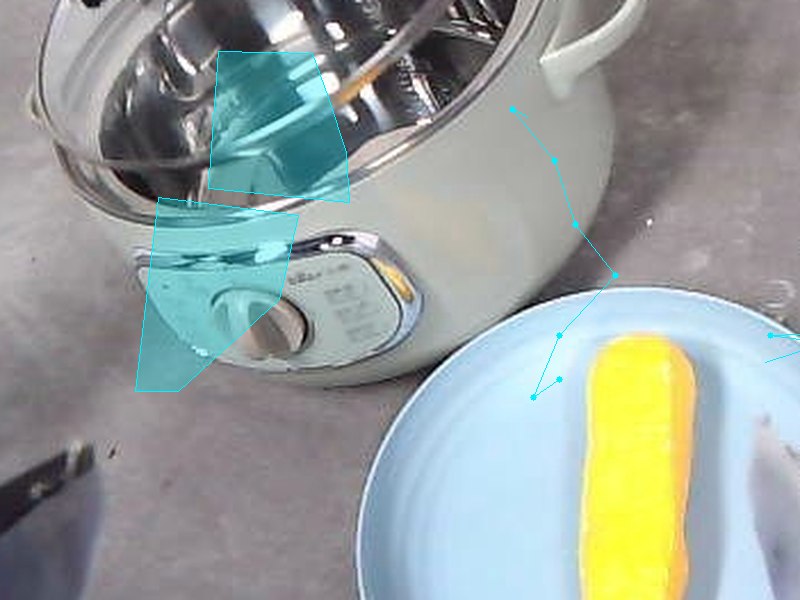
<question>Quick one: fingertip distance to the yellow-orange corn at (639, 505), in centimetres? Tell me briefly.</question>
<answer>25.4 cm.</answer>
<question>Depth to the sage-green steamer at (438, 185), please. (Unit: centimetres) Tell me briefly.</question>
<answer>The sage-green steamer at (438, 185) sits about 39.1 cm away.</answer>
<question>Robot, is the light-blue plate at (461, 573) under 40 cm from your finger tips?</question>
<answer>yes</answer>
